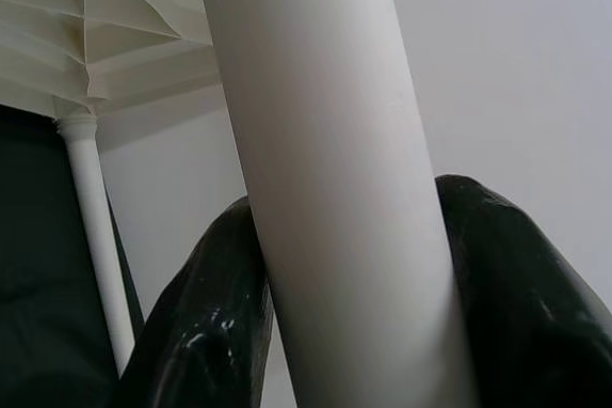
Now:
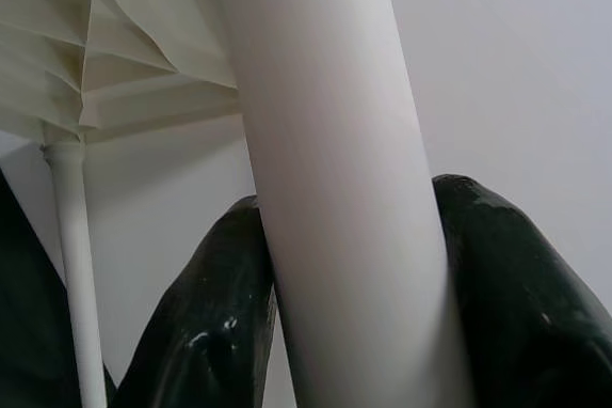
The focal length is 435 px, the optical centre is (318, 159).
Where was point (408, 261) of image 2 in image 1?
moved
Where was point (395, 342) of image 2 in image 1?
moved
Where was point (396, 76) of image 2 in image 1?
moved
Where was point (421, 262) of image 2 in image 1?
moved
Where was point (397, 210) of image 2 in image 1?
moved
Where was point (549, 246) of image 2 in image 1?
on the gripper
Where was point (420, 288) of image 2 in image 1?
moved
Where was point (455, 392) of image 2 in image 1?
on the gripper
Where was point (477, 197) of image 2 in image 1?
on the gripper
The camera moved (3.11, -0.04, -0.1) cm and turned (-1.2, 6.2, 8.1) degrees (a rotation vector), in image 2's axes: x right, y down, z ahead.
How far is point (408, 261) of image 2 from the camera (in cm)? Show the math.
Same point in image 1: it moved, so can't triangulate
Estimated depth: about 6.6 cm
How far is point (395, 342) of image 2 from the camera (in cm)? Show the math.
Same point in image 1: it moved, so can't triangulate
Estimated depth: about 6.4 cm
